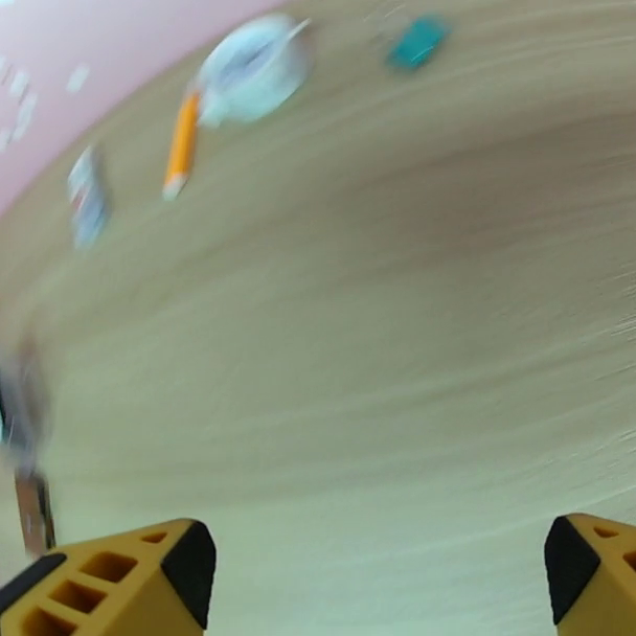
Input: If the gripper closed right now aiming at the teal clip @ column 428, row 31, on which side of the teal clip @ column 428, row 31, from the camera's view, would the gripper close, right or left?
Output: left
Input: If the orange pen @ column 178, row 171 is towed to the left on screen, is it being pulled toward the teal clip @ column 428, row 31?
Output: no
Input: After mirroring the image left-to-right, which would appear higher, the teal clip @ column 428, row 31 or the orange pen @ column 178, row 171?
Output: the teal clip
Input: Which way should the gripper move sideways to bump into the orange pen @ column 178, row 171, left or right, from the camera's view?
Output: left
